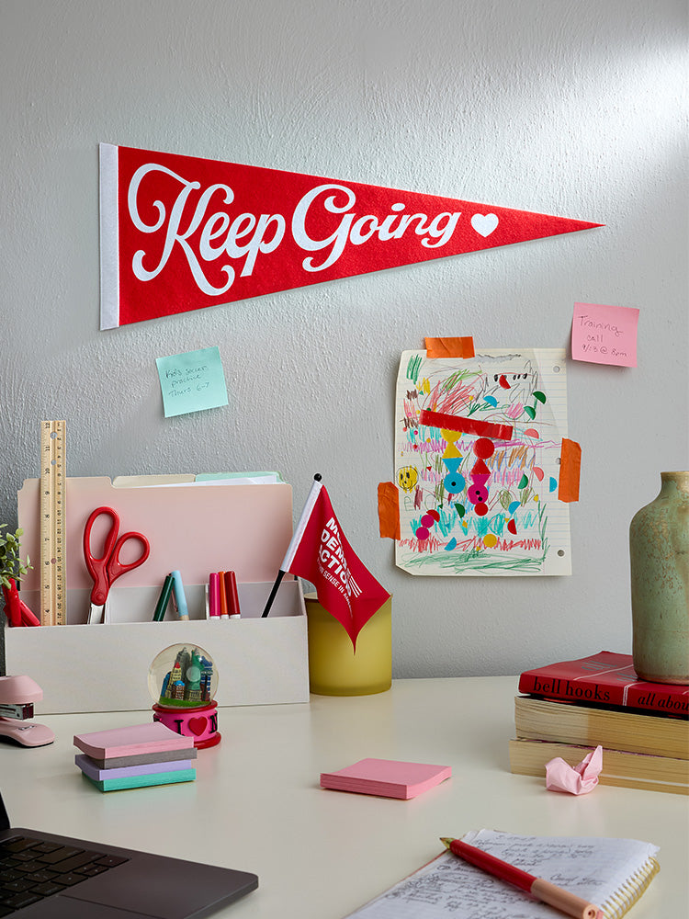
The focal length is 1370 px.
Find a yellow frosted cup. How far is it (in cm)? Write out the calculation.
Pixel: (343, 655)
Endpoints: (307, 624), (391, 680)
Size in pixels = √((391 − 307)² + (680 − 624)²) = 101 px
True size ≈ 10.6 cm
Distance = focal length × true size ÷ size in pixels = 1370 × 10.6 ÷ 101 = 143.8 cm
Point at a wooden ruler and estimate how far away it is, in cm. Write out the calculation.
Pixel: (51, 524)
Endpoints: (51, 421), (53, 625)
Size in pixels = √((53 − 51)² + (625 − 421)²) = 204 px
True size ≈ 21.2 cm
Distance = focal length × true size ÷ size in pixels = 1370 × 21.2 ÷ 204 = 142.4 cm
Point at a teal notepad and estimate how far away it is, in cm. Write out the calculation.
Pixel: (143, 780)
Endpoints: (84, 777), (196, 775)
Size in pixels = √((196 − 84)² + (777 − 775)²) = 112 px
True size ≈ 9.1 cm
Distance = focal length × true size ÷ size in pixels = 1370 × 9.1 ÷ 112 = 111.3 cm
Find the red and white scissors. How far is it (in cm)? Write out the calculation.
Pixel: (108, 561)
Endpoints: (97, 621), (116, 511)
Size in pixels = √((116 − 97)² + (621 − 511)²) = 112 px
True size ≈ 11.6 cm
Distance = focal length × true size ÷ size in pixels = 1370 × 11.6 ÷ 112 = 141.9 cm
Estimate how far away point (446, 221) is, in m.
1.559
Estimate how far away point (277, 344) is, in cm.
155.2
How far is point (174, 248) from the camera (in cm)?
155.0
